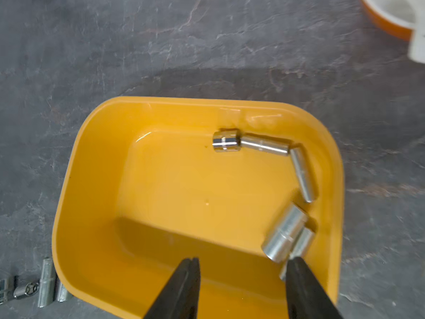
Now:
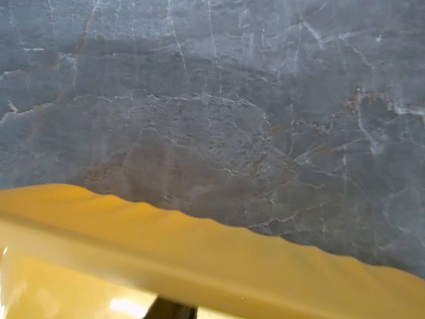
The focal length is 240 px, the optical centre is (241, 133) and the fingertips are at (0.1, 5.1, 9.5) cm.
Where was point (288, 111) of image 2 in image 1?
[242, 81]
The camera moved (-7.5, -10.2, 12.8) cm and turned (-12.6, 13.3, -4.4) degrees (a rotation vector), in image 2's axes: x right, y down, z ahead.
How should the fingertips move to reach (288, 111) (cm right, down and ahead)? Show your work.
Same point in image 1: (242, 81)
Lens distortion: small
Without the rotation = (242, 81) rotated by (12.6, -13.3, 4.4) degrees = (190, 18)
Shift in x = 190 - 288 = -98 px
Pixels from centre = 190 - 241 = -51 px
Depth = (focal length * move right - pixels from centre * move ahead) / shift = (240 * (-7.5) - (-51) * 12.8) / (-98) = (-1800 - (-652.8)) / (-98) = -1147.2 / (-98) = 11.7 cm
Right of the camera = (x - centre x) * depth / focal length = (288 - 241) * 11.7 / 240 = 2.3 cm
Down from the camera = (y - centre y) * depth / focal length = (111 - 133) * 11.7 / 240 = -1.1 cm
Offset = (right, down, depth) - fingertips = (2.3, -1.1, 11.7) - (0.1, 5.1, 9.5) = (2.2, -6.2, 2.2) cm
If I closed now, would that point be between the fingertips? no
